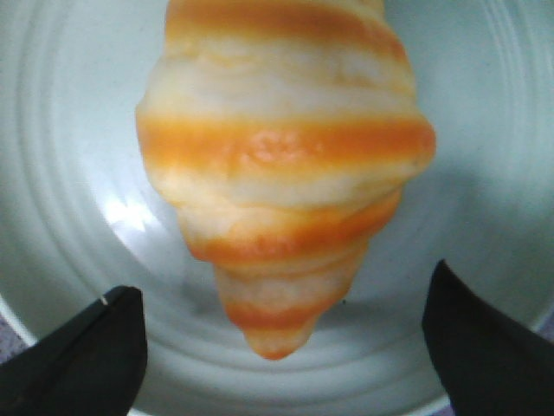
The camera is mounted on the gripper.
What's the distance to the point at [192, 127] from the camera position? 4.0 inches.
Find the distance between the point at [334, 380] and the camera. 5.6 inches.
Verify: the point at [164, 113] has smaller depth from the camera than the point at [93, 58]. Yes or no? Yes.
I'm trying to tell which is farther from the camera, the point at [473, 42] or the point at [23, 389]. The point at [473, 42].
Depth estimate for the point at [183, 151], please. 4.2 inches.
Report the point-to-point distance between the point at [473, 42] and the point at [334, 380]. 4.8 inches.
